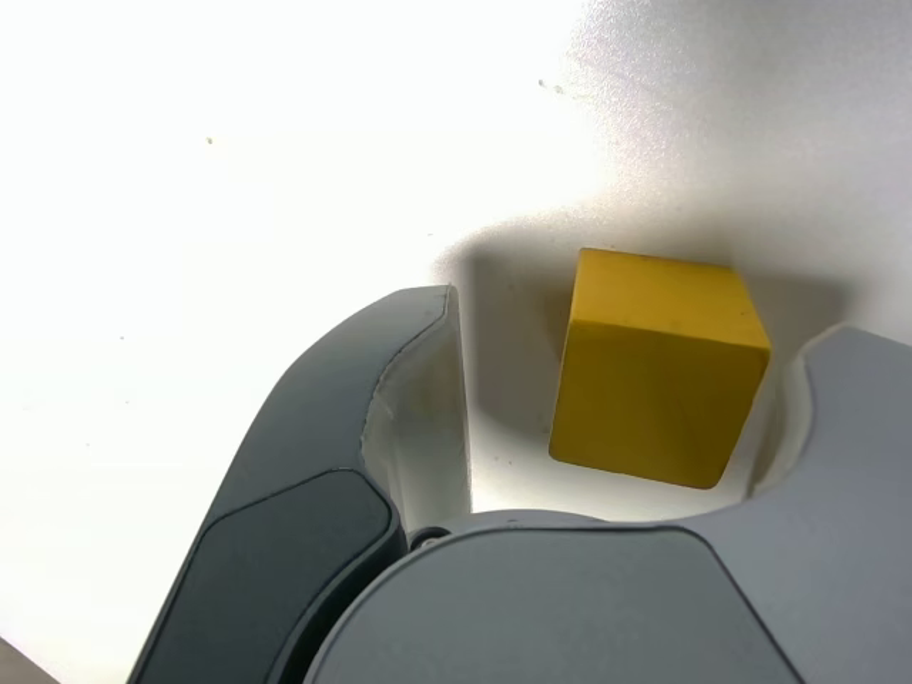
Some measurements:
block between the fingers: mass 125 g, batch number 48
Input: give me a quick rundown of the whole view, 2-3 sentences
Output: A yellow block sits on a pale surface between the two grey fingers of a gripper. The left side of the surface is washed out by bright light, while shadows fall around the block. A few small dark specks are scattered on the surface.
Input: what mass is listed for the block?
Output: 125 g
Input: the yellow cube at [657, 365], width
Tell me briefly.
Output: The width across the yellow cube at [657, 365] works out to 39 mm.
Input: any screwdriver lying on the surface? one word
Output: No
